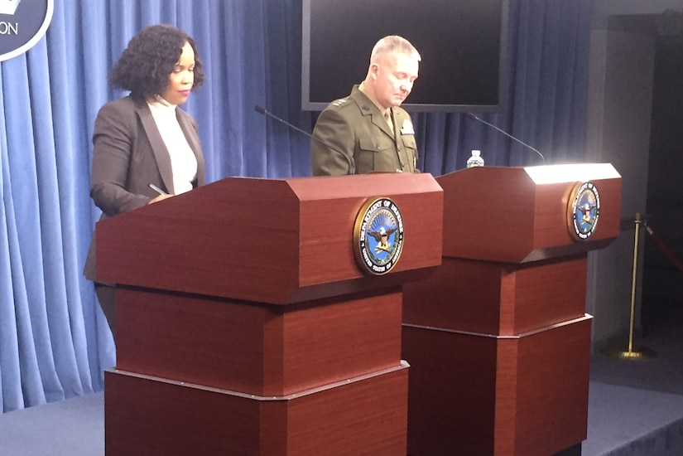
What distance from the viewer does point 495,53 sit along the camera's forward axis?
505 cm

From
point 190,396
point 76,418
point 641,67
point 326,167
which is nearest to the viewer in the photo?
point 190,396

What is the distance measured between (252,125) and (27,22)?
3.91ft

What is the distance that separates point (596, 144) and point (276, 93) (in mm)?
2214

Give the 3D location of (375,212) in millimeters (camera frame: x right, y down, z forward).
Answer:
(70, -32, 2090)

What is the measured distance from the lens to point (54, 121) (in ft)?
12.5

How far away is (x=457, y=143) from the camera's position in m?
5.53

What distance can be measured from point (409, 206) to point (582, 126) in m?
4.00

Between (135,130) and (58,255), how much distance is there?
1.41m

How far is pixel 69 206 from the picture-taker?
387 cm

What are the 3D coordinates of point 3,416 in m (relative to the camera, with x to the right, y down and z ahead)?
(-1.23, 0.68, 3.68)

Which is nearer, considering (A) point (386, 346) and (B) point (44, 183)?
(A) point (386, 346)

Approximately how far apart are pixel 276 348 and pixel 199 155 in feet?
2.94

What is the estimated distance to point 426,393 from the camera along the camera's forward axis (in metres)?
2.94

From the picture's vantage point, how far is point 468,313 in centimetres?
286

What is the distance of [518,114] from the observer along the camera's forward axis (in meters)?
5.74

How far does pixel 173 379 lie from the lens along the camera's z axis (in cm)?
215

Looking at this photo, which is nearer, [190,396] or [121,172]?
[190,396]

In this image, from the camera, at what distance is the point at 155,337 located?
2168mm

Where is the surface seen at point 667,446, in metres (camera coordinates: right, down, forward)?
(1.28, 0.85, 3.97)

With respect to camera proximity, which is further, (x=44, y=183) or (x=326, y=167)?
(x=44, y=183)

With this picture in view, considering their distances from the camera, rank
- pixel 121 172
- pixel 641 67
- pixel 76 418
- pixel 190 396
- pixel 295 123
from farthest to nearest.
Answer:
pixel 641 67
pixel 295 123
pixel 76 418
pixel 121 172
pixel 190 396

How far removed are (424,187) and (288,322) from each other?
48 centimetres
